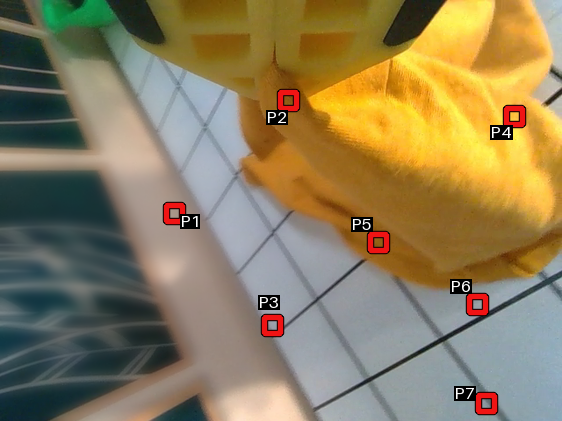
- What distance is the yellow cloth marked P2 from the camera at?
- 0.081 meters.
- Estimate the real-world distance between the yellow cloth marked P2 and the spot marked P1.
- 0.484 meters.
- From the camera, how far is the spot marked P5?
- 0.331 meters.
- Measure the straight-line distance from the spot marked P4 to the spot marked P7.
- 0.236 meters.
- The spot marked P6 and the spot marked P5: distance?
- 0.097 meters.
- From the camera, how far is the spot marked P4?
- 0.224 meters.
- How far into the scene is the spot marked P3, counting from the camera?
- 0.457 meters.
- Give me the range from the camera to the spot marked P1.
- 0.533 meters.
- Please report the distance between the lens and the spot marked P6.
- 0.289 meters.
